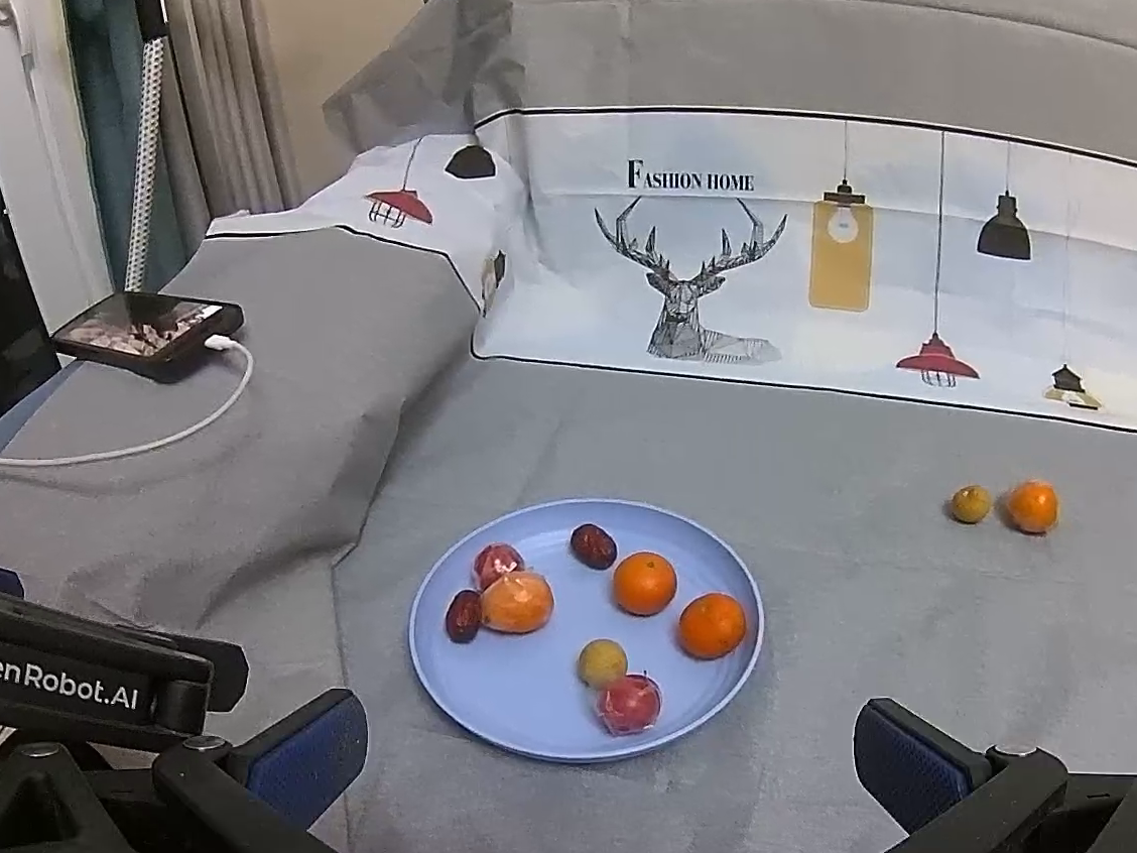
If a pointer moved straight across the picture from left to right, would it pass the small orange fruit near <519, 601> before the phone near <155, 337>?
no
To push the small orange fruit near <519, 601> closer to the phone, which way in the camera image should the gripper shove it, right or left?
left
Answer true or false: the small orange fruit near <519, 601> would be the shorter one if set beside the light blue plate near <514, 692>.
true
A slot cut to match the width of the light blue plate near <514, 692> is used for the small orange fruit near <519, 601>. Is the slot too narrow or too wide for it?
too wide
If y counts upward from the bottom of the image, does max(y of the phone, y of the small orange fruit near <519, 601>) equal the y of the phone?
yes
